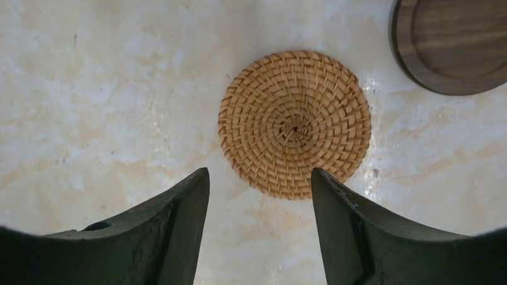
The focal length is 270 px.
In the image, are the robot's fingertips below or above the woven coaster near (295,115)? below
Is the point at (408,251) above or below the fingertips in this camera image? below
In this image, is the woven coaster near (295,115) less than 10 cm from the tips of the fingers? yes
